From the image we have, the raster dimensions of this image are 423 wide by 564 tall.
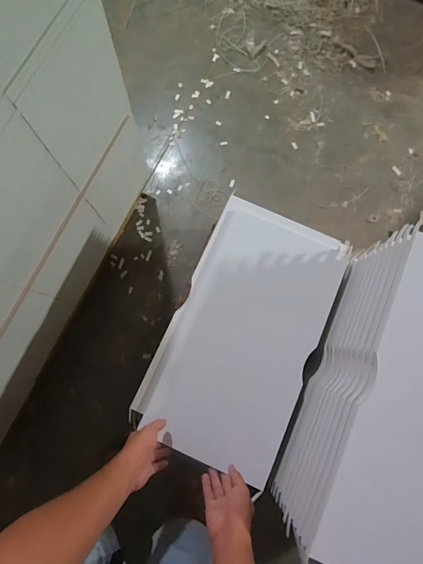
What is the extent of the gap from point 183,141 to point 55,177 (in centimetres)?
81.2

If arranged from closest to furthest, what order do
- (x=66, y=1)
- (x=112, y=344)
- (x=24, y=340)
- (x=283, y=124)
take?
(x=66, y=1) < (x=24, y=340) < (x=112, y=344) < (x=283, y=124)

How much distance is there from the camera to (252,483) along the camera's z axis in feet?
2.255

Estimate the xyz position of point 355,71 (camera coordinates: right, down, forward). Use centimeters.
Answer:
(69.8, -101.8, 158.1)

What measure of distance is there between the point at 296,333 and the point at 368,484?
34.2 centimetres

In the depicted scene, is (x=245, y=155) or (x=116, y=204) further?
(x=245, y=155)

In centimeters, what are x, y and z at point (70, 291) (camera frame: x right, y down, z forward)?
(-47.4, 3.3, 109.9)

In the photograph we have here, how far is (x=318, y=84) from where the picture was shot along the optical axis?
1510 millimetres

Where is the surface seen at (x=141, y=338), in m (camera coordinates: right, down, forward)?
(-0.282, 0.229, 1.324)

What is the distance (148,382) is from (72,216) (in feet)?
1.646

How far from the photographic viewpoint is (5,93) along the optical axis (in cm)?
55.1

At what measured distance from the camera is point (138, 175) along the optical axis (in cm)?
122.8

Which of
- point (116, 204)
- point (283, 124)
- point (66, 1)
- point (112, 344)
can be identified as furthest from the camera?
point (283, 124)

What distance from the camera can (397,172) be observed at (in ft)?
4.759

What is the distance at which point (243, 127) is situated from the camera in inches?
58.12

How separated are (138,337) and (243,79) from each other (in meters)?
1.269

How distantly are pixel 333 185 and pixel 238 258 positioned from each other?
88.8 centimetres

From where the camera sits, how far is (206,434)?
72.6 cm

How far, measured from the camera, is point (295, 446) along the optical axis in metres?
0.708

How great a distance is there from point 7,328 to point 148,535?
64.2 centimetres

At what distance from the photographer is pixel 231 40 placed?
1.559 m

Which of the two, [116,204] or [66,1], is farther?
[116,204]

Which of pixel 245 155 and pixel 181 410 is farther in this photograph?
pixel 245 155
